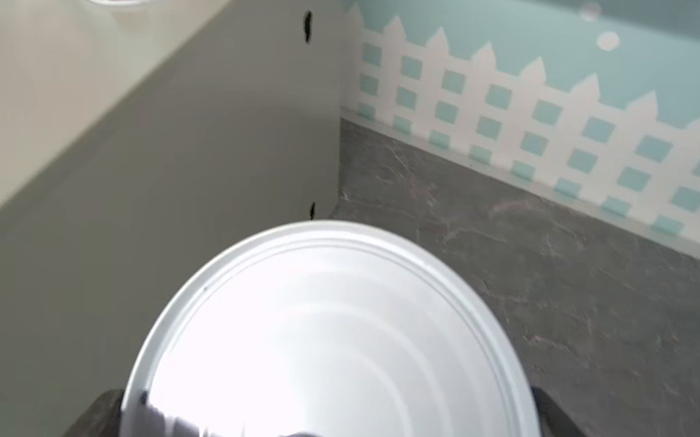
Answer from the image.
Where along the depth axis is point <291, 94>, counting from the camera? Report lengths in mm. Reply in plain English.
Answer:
Point <291, 94> has a depth from the camera of 365 millimetres.
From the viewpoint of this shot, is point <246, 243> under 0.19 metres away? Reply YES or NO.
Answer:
YES
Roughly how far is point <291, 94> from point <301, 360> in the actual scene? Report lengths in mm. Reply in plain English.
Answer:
The Euclidean distance from point <291, 94> to point <301, 360> measures 299 millimetres.
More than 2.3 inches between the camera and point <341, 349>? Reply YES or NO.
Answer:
YES
